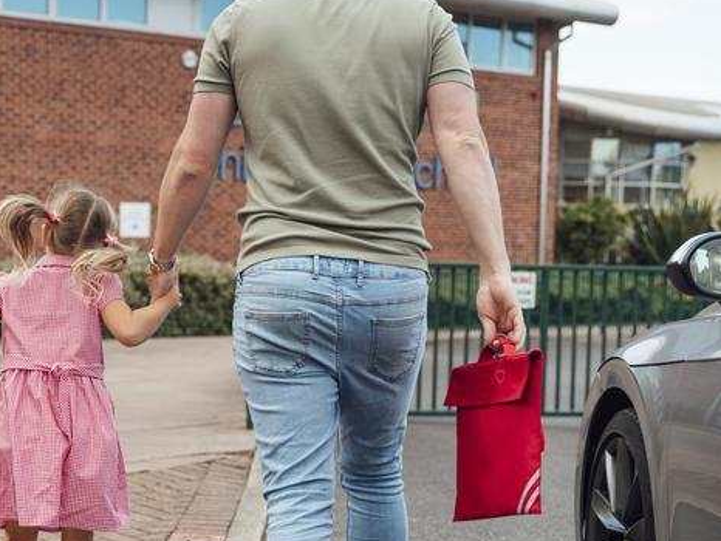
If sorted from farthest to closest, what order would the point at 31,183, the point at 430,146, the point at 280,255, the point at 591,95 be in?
the point at 591,95 > the point at 430,146 > the point at 31,183 > the point at 280,255

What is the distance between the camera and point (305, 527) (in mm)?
2961

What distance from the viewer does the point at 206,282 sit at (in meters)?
19.4

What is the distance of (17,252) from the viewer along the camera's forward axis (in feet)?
12.6

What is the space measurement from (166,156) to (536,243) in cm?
855

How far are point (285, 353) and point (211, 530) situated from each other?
2.95 metres

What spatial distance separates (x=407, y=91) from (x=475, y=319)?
7.88m

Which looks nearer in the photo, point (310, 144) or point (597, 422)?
point (310, 144)

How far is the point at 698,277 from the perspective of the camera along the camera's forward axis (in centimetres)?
335

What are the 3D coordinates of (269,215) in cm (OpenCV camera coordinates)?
(-21, -13, 307)

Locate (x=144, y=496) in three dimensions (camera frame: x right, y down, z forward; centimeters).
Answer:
(-107, 112, 653)

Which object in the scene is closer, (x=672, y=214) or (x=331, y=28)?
(x=331, y=28)

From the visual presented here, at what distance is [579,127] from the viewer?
32.8 meters

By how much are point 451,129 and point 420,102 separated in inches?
3.9

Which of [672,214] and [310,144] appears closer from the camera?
[310,144]

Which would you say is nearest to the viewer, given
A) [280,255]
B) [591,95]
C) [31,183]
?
[280,255]

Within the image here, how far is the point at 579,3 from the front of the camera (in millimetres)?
26976

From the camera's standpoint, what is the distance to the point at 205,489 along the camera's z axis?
6763 millimetres

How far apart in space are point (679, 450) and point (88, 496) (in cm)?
158

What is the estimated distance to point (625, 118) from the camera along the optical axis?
103ft

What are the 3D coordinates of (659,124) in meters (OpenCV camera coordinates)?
(7.00, -3.42, 31.36)

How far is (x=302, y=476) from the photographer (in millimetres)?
2982

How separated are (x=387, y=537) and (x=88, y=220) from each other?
4.09 ft
